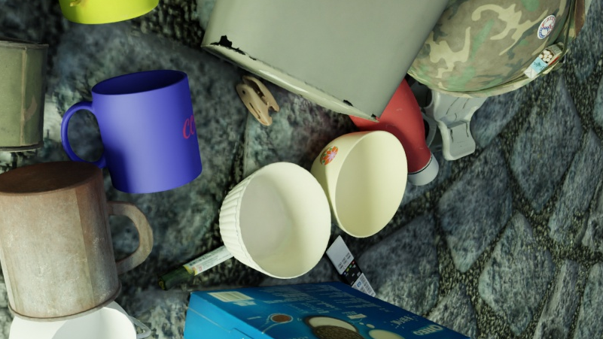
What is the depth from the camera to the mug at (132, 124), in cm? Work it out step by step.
Edges: (60, 133), (197, 133)
Physical span across the line of sight ≈ 11.5 cm
Apparent span = 197 - 60 = 137 px
Focal length ≈ 690 px
Distance from the camera = focal length * physical span / apparent span = 690 * 11.5 / 137 = 57.9 cm
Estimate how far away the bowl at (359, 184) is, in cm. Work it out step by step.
Edges: (359, 131), (359, 237)
Physical span across the line of sight ≈ 11.9 cm
Apparent span = 237 - 131 = 106 px
Distance from the camera = focal length * physical span / apparent span = 690 * 11.9 / 106 = 77.5 cm
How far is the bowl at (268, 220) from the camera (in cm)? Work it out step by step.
Edges: (278, 162), (278, 278)
Physical span across the line of sight ≈ 11.9 cm
Apparent span = 278 - 162 = 116 px
Distance from the camera = focal length * physical span / apparent span = 690 * 11.9 / 116 = 70.8 cm
